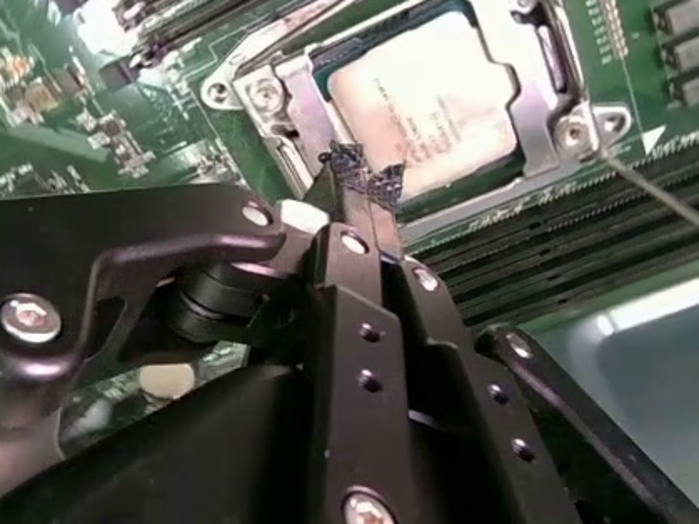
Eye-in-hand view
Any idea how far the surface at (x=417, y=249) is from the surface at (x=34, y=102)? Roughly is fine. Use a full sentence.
Measured in 3D, the distance from the surface at (x=417, y=249) to the surface at (x=34, y=102) is 12cm.

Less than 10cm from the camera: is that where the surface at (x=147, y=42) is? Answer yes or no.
no

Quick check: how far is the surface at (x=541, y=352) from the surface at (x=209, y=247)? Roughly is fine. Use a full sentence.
The Euclidean distance from the surface at (x=541, y=352) to the surface at (x=209, y=247) measures 7cm.

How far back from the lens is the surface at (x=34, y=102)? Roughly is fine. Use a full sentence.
The surface at (x=34, y=102) is at a depth of 17cm.

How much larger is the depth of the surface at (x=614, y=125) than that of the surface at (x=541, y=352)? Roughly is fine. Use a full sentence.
Compared with the surface at (x=541, y=352), the surface at (x=614, y=125) is farther from the lens by 6cm.

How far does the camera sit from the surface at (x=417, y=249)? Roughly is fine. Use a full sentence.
From the viewpoint of this photo, the surface at (x=417, y=249) is 21cm away.

